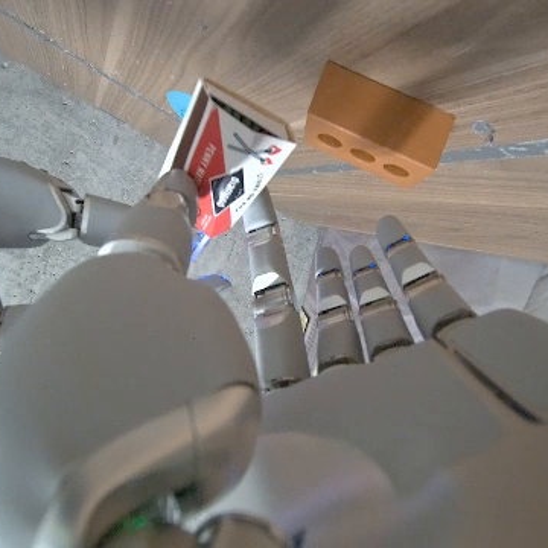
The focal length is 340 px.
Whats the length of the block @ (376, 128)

roughly 10.0 cm

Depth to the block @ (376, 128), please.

roughly 24.6 cm

